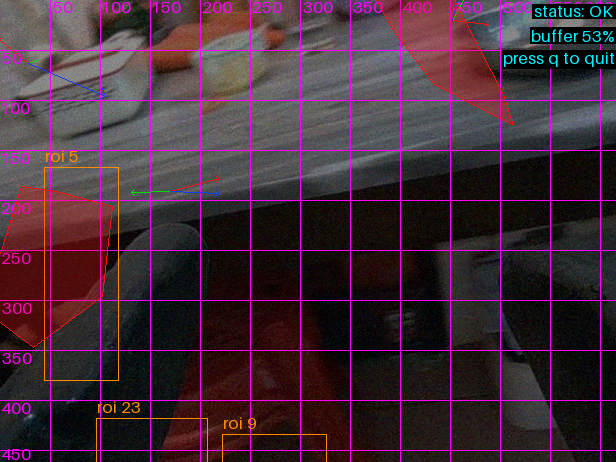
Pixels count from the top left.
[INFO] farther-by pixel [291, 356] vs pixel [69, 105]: 89 millimetres
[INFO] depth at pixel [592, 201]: 296 millimetres
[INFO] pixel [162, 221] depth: 318 millimetres
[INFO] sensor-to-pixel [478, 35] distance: 386 millimetres
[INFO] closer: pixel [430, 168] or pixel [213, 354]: Pixel [430, 168]
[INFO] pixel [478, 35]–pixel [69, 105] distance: 402 millimetres
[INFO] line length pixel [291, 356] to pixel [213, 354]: 93 millimetres
